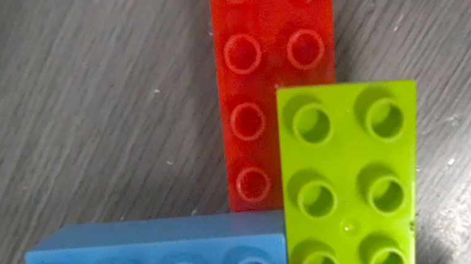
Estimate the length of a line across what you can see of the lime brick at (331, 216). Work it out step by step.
Real size ~ 2.8 cm
Edge pixels: (286, 219), (414, 213)
Apparent size = sqrt((414 - 286)**2 + (219 - 213)**2) = 128 px
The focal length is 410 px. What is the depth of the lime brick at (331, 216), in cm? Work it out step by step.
Depth = focal length * real size / apparent size = 410 * 2.8 / 128 = 9.0 cm
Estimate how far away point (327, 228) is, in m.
0.089
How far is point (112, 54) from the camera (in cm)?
12.5
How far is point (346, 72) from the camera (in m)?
0.127
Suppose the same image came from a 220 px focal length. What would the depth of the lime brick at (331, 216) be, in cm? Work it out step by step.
Depth = focal length * real size / apparent size = 220 * 2.8 / 128 = 4.8 cm
